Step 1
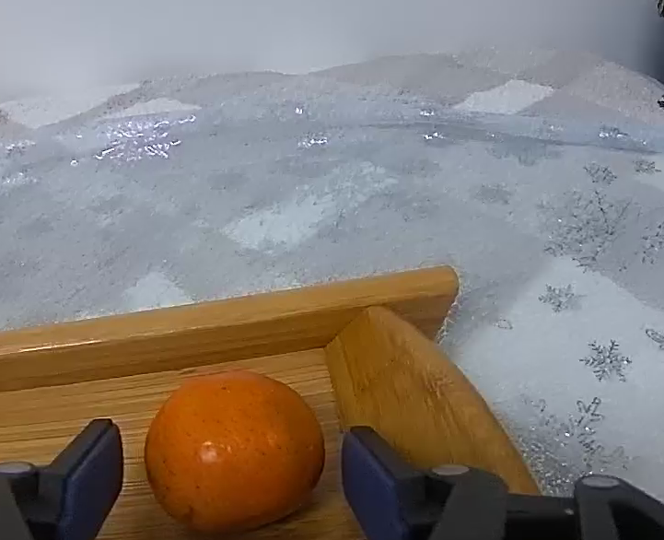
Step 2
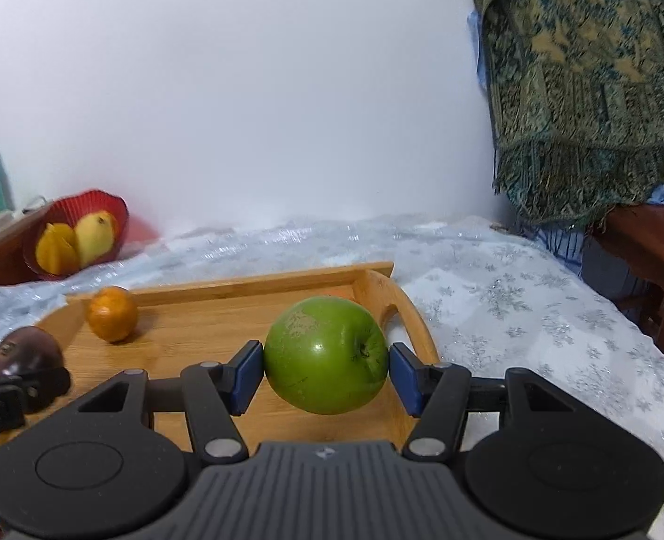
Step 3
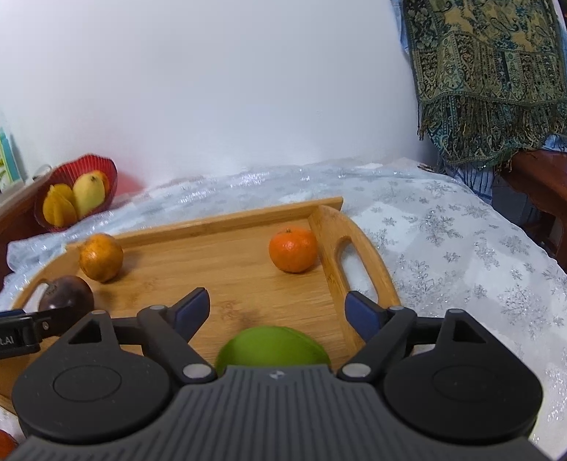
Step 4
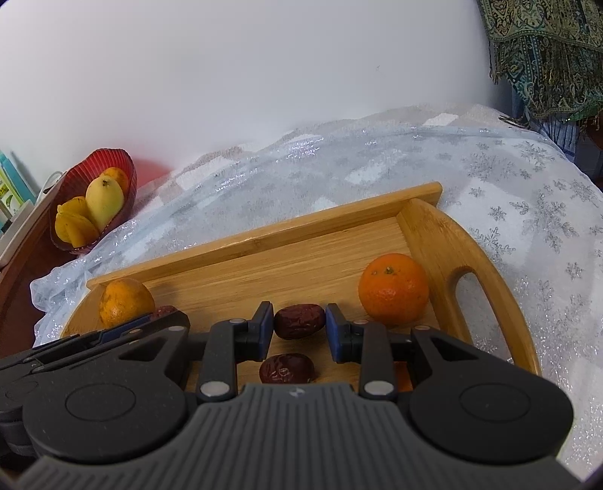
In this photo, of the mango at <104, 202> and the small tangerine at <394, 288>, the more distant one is the mango.
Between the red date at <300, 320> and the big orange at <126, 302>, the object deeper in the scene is the big orange.
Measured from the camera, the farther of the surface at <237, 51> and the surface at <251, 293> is the surface at <237, 51>.
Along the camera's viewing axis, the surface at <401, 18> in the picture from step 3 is 43 centimeters out.
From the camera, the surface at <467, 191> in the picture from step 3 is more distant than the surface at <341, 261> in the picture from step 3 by 15 centimeters.
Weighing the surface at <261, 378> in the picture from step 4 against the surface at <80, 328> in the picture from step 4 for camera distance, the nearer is the surface at <261, 378> in the picture from step 4.
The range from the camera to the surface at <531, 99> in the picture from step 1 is 41 centimeters.
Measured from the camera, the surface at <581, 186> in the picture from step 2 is 51 centimeters away.
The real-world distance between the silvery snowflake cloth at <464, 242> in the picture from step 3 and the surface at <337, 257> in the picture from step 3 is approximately 16 centimeters.
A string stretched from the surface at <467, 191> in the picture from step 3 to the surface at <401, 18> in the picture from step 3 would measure 41 centimeters.
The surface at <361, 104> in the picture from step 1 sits 38 centimeters from the camera.
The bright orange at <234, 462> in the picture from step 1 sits 13 centimeters from the camera.
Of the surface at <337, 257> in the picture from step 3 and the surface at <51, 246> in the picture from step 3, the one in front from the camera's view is the surface at <337, 257> in the picture from step 3.
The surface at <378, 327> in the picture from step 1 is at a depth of 20 centimeters.
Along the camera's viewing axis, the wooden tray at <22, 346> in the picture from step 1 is 20 centimeters out.
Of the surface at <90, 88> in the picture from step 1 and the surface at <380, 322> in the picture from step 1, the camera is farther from the surface at <90, 88> in the picture from step 1.
